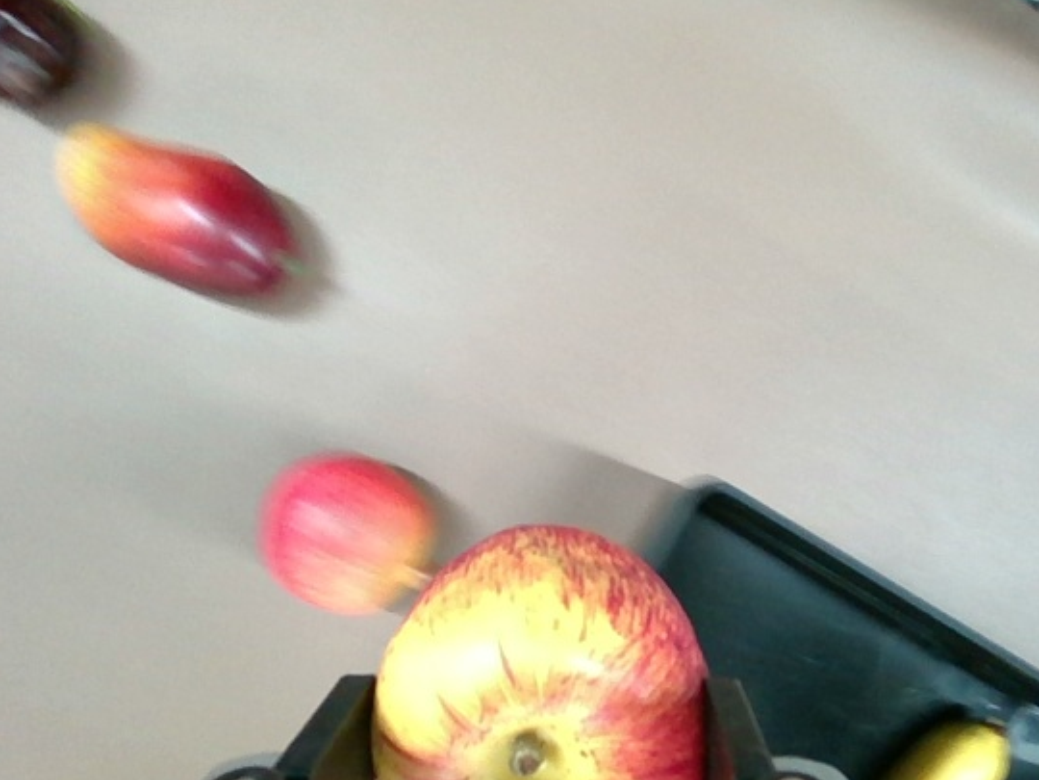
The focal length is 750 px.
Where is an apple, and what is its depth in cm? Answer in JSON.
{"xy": [537, 692], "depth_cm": 13.7}
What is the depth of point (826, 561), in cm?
37.7
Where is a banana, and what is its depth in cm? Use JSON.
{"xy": [961, 759], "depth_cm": 38.6}
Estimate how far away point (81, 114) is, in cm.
40.4
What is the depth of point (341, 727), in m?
0.134
